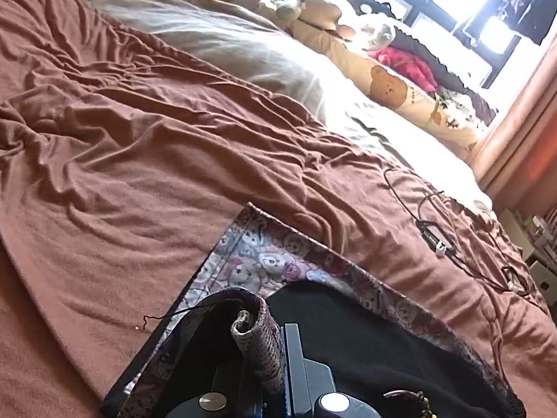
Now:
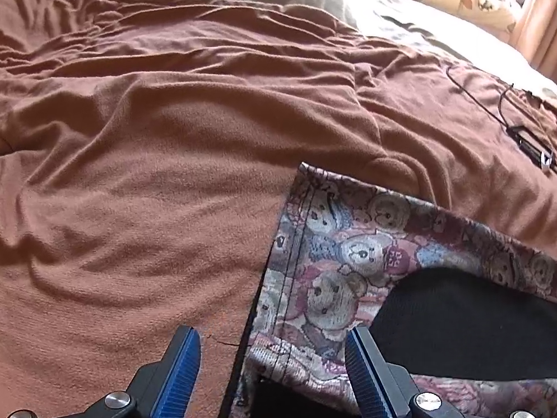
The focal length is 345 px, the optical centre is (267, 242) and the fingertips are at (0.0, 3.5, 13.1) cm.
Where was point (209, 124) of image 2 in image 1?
[199, 164]
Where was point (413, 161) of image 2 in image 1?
[323, 220]
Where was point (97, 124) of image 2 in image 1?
[128, 140]
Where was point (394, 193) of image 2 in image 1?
[302, 235]
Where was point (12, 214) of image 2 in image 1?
[60, 174]
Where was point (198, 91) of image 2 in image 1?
[197, 141]
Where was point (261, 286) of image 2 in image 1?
[206, 259]
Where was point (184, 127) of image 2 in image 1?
[183, 160]
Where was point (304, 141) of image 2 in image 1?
[254, 191]
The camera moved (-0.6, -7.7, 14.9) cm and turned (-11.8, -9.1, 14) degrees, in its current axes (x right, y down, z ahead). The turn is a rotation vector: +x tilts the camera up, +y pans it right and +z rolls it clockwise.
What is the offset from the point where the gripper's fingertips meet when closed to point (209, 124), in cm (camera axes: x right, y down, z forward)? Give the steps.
In image 1: (199, 164)
Lens distortion: too large to triangulate
Estimated depth ≈ 28.9 cm
Right of the camera ≈ -5.1 cm
Down from the camera ≈ -10.4 cm
From the fingertips = (right, down, depth) − fingertips = (-5.1, -10.4, 28.9) − (0.0, 3.5, 13.1) = (-5.1, -13.9, 15.8) cm
Between the fingers? no
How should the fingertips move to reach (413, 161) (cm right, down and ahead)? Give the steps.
In image 1: (323, 220)
Lens distortion: too large to triangulate
Estimated depth ≈ 29.5 cm
Right of the camera ≈ 13.5 cm
Down from the camera ≈ -7.6 cm
From the fingertips = (right, down, depth) − fingertips = (13.5, -7.6, 29.5) − (0.0, 3.5, 13.1) = (13.5, -11.1, 16.4) cm
Between the fingers? no
